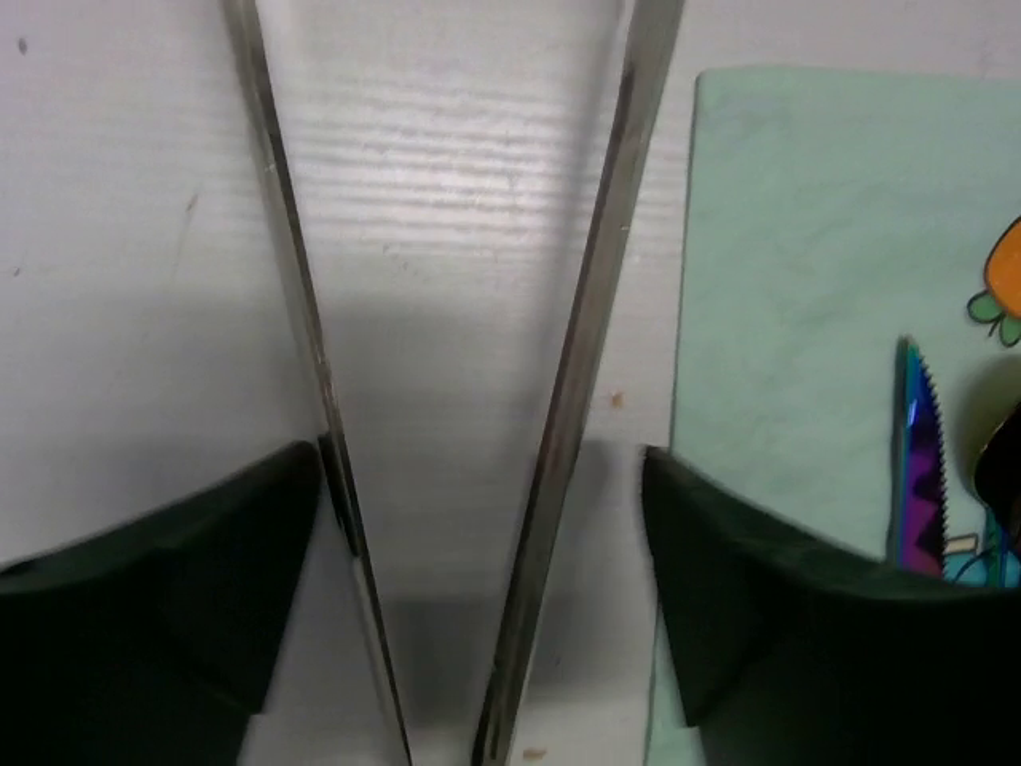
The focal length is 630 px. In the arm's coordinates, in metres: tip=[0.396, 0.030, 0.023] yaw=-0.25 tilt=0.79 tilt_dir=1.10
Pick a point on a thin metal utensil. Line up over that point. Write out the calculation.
Thin metal utensil: pixel (501, 701)
Going straight down, the gripper lands at: (470, 451)
Gap right in the picture ~ 0.009 m
Gap up in the picture ~ -0.071 m
Picture right, in the arm's axes = (cos(yaw), sin(yaw)) = (cos(-0.25), sin(-0.25)) = (0.969, -0.247)
Picture up, in the arm's axes = (-sin(yaw), cos(yaw)) = (0.247, 0.969)
Move = gap right * picture right + gap up * picture up = 0.009 * (0.969, -0.247) + (-0.071) * (0.247, 0.969) = (-0.009, -0.071) m
New position = tip + move = (0.396, 0.030) + (-0.009, -0.071) = (0.387, -0.041) m
Length of the move = sqrt((-0.009)**2 + (-0.071)**2) = 0.072 m
Already lined up (within 0.02 m)? 0.072 >= 0.02, so no
